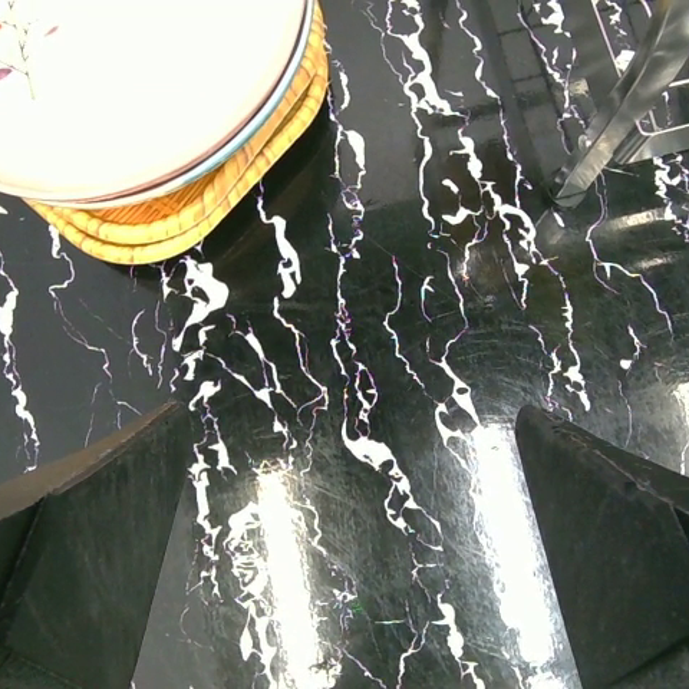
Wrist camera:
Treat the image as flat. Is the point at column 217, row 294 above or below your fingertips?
The point at column 217, row 294 appears above the fingertips in the image.
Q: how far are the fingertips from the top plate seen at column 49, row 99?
Estimated at 9.4 in.
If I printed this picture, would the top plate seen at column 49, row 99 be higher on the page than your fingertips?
Yes.
